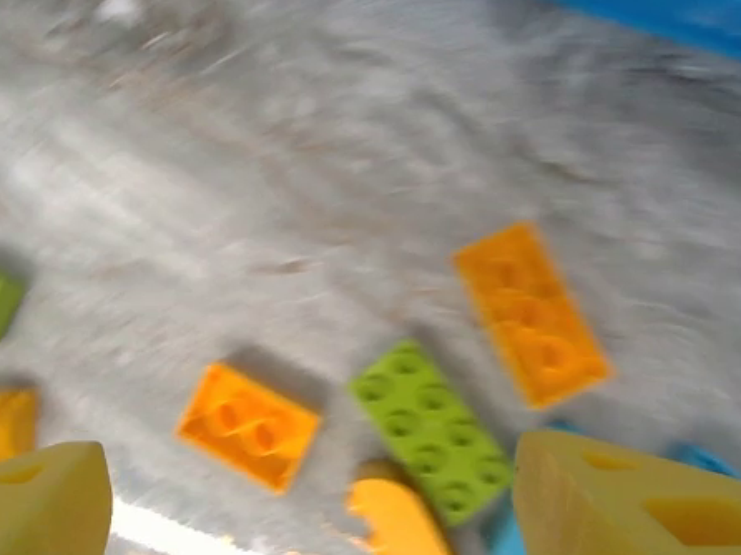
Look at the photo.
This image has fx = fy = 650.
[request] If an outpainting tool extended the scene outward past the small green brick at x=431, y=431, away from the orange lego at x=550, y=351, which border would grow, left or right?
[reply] left
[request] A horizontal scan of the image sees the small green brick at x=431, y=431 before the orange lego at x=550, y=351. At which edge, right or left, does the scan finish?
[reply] right
